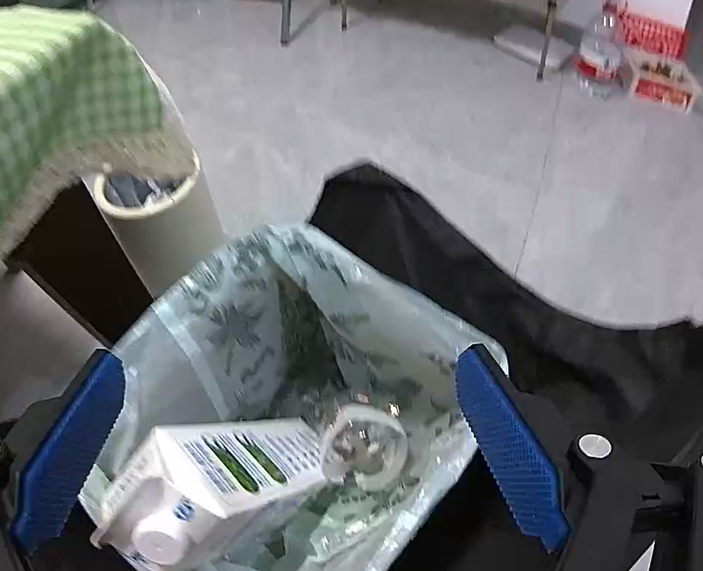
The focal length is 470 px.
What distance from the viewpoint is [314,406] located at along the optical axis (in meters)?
0.436

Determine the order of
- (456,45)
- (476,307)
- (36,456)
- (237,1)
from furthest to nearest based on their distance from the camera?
(237,1)
(456,45)
(476,307)
(36,456)

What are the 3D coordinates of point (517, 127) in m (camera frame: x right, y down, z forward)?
(0.527, -0.468, 1.340)

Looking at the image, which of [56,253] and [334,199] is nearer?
[56,253]

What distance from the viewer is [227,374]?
0.344 m

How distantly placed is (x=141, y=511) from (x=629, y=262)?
1.184 meters

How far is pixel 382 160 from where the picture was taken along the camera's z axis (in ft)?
4.080

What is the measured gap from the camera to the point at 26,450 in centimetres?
6.8

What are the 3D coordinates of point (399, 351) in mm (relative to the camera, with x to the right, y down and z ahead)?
(36, 49, 348)

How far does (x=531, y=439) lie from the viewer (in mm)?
83

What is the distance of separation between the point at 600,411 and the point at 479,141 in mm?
1108

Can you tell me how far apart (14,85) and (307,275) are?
244 millimetres

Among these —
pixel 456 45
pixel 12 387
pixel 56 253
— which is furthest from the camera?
pixel 456 45

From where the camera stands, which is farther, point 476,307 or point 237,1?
point 237,1

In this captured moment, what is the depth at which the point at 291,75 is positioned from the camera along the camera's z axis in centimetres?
149.1

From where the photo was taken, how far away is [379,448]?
35.8 cm

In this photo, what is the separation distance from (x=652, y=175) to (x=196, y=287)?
145.0 cm

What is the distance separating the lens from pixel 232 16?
1.796 metres

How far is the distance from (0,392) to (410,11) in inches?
80.25

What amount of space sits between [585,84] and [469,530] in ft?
5.343

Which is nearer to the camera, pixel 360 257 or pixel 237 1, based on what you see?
pixel 360 257

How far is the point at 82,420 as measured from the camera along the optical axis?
85 millimetres

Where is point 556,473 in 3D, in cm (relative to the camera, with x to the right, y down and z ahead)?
(3.7, 3.4, 7.5)
